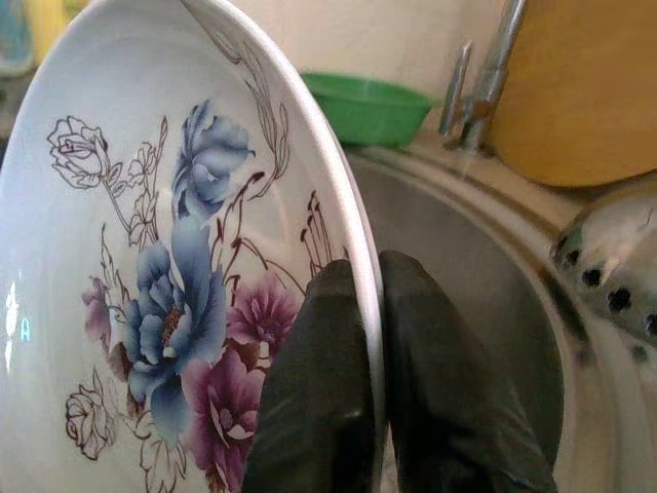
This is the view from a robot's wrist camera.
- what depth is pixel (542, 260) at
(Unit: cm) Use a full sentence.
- The depth of pixel (542, 260) is 23.6 cm.
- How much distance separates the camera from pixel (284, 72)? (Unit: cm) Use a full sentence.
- The distance from the camera to pixel (284, 72) comes out to 8.6 cm.
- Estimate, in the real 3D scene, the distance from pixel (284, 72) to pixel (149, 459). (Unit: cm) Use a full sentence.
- The direct distance between pixel (284, 72) and pixel (149, 459) works out to 13.3 cm.
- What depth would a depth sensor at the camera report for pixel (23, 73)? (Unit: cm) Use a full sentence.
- In this image, the depth of pixel (23, 73) is roughly 37.1 cm.
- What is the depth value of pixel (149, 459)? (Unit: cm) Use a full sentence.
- The z-distance from the camera to pixel (149, 459) is 14.1 cm.
